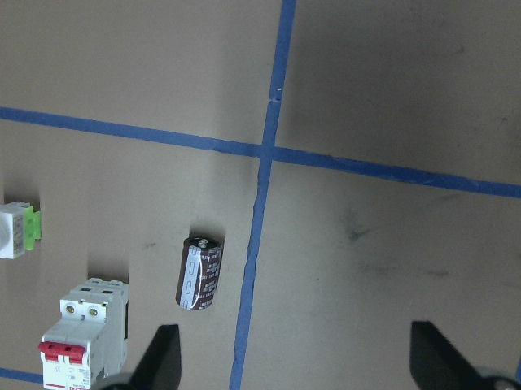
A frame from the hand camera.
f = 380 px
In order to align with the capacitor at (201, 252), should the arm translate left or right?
left

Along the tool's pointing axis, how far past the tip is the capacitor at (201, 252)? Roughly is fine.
12 centimeters

